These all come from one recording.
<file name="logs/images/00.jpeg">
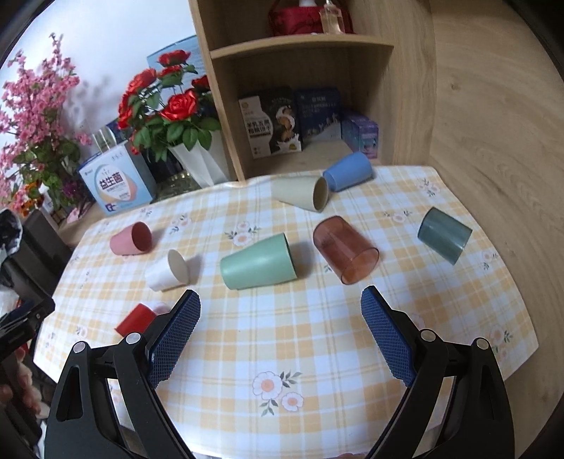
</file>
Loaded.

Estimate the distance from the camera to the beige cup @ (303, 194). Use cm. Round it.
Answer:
The camera is separated from the beige cup @ (303, 194) by 41 centimetres.
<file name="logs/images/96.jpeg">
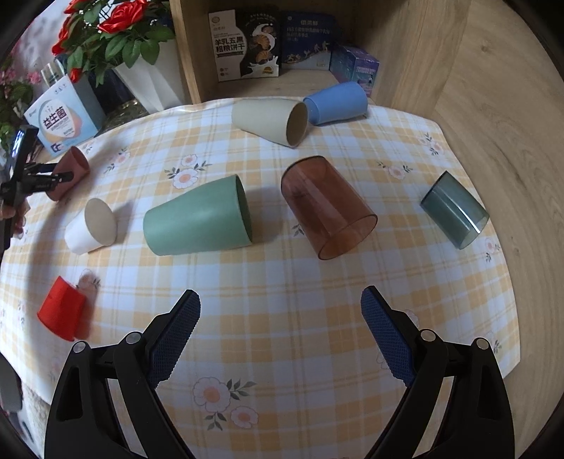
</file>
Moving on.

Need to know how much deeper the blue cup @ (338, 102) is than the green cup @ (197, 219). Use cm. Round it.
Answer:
From the viewpoint, the blue cup @ (338, 102) is farther than the green cup @ (197, 219) by approximately 12 centimetres.
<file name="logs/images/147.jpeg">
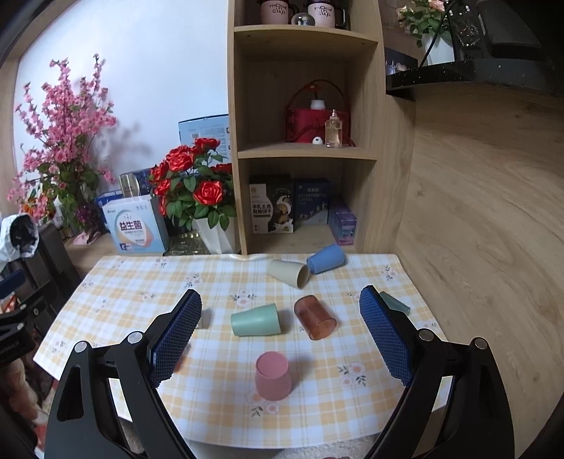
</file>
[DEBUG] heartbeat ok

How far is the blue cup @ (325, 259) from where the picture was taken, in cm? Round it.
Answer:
In this image, the depth of the blue cup @ (325, 259) is roughly 65 centimetres.
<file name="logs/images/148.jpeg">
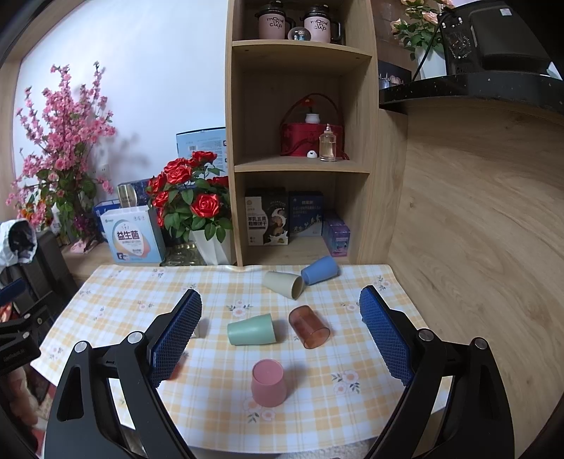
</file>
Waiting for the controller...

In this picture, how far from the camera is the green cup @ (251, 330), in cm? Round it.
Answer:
The estimated depth of the green cup @ (251, 330) from the camera is 45 centimetres.
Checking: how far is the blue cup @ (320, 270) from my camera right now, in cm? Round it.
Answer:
From the lens, the blue cup @ (320, 270) is about 66 centimetres away.
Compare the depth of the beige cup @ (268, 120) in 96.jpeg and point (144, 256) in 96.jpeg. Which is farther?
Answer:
Depth comparison of the beige cup @ (268, 120) in 96.jpeg and point (144, 256) in 96.jpeg: the farther is the beige cup @ (268, 120) in 96.jpeg.
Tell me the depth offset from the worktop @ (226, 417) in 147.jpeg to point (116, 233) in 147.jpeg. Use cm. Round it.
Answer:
The distance from the camera to point (116, 233) in 147.jpeg exceeds that to the worktop @ (226, 417) in 147.jpeg by 47 centimetres.
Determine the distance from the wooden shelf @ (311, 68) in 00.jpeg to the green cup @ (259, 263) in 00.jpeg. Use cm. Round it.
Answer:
The wooden shelf @ (311, 68) in 00.jpeg and the green cup @ (259, 263) in 00.jpeg are 73 centimetres apart.
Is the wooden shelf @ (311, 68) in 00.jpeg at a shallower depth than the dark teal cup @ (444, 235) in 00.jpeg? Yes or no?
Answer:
No.
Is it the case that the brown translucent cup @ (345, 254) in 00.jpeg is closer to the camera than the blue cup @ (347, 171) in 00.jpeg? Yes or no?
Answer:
Yes.
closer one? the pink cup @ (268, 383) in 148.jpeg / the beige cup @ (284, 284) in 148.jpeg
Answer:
Between the beige cup @ (284, 284) in 148.jpeg and the pink cup @ (268, 383) in 148.jpeg, the nearer to the camera turns out to be the pink cup.
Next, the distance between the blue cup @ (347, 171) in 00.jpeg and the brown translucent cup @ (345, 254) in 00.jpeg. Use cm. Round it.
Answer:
The straight-line distance between the blue cup @ (347, 171) in 00.jpeg and the brown translucent cup @ (345, 254) in 00.jpeg is 24 centimetres.
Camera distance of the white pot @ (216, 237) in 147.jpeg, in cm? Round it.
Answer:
The camera sees the white pot @ (216, 237) in 147.jpeg at a depth of 70 centimetres.
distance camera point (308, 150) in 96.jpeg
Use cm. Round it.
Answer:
The camera is separated from point (308, 150) in 96.jpeg by 31 centimetres.
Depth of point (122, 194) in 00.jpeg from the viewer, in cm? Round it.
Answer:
Relative to the camera, point (122, 194) in 00.jpeg sits at a depth of 64 centimetres.
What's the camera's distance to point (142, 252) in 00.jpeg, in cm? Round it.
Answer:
The camera is separated from point (142, 252) in 00.jpeg by 42 centimetres.
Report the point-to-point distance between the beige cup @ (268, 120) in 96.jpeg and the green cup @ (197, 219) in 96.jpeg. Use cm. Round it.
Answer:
Between the beige cup @ (268, 120) in 96.jpeg and the green cup @ (197, 219) in 96.jpeg, the distance is 18 centimetres.
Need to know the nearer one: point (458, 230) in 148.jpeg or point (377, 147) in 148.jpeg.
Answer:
Of point (458, 230) in 148.jpeg and point (377, 147) in 148.jpeg, the shallower in depth is point (458, 230) in 148.jpeg.
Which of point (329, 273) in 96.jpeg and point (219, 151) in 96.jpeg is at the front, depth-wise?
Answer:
Between point (329, 273) in 96.jpeg and point (219, 151) in 96.jpeg, the one closer to the camera is point (329, 273) in 96.jpeg.
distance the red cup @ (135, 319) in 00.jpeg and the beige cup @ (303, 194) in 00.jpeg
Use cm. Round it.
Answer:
The beige cup @ (303, 194) in 00.jpeg lies at a distance from the red cup @ (135, 319) in 00.jpeg of about 37 centimetres.
